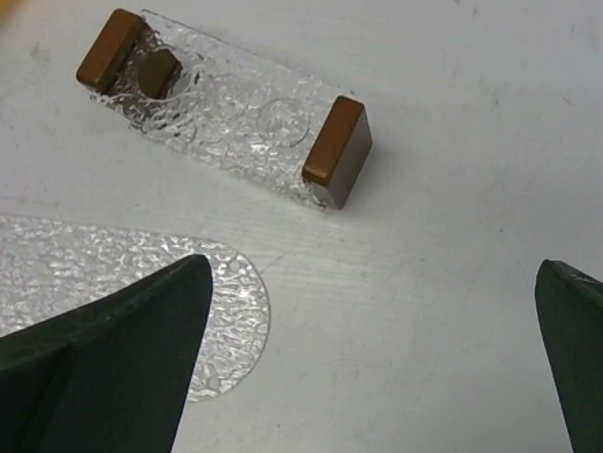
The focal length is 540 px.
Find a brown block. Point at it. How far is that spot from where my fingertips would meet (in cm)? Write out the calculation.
Where the fingertips would meet: at (371, 272), depth ≈ 14.9 cm
Brown block: at (98, 70), depth ≈ 35.5 cm
Ahead = object depth - fingertip depth = 35.5 - 14.9 = 20.6 cm
Right of the fingertips ≈ -18.5 cm
Down from the fingertips ≈ -10.8 cm
Distance = √(ahead² + right² + down²) = √(20.6² + (-18.5)² + (-10.8)²) = 29.7 cm
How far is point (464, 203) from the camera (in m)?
0.40
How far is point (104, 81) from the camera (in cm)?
35.7
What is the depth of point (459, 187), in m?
0.40
